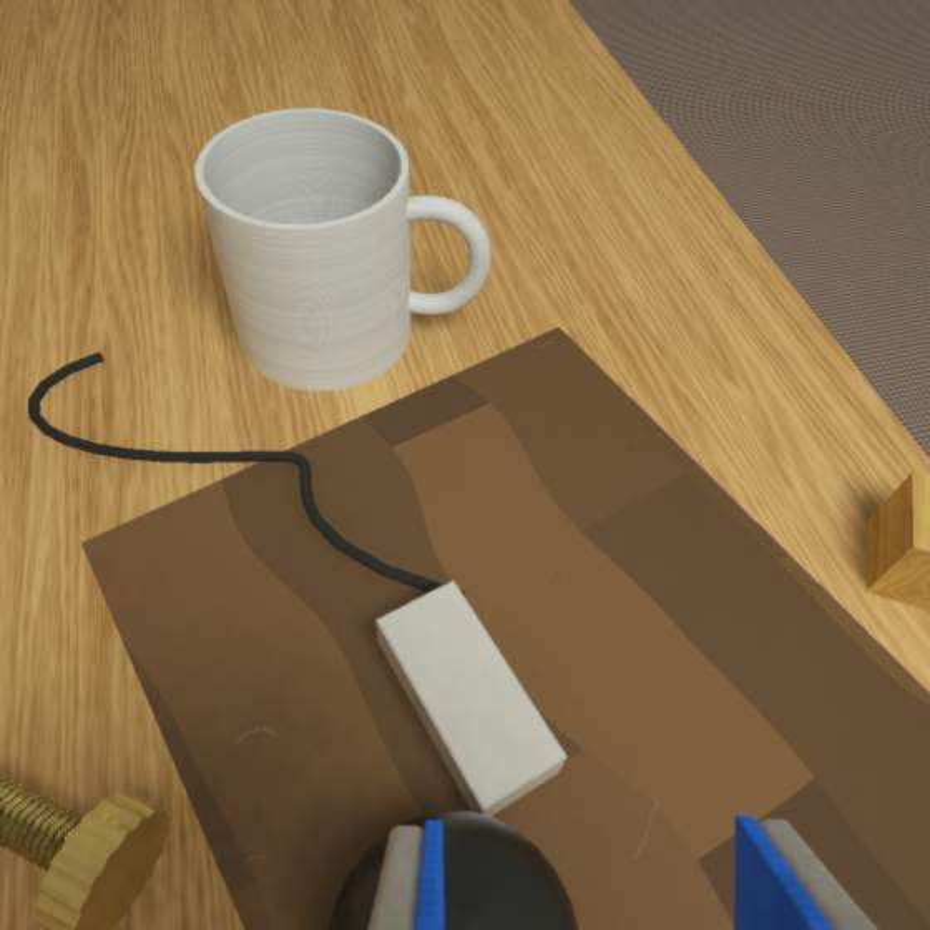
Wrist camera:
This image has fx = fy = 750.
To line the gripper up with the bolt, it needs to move 0.12 m left.
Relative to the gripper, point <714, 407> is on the right.
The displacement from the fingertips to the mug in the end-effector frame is 0.07 m left, 0.11 m up and 0.22 m forward.
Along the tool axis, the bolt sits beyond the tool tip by 0.11 m.
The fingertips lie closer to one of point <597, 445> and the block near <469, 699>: the block near <469, 699>.
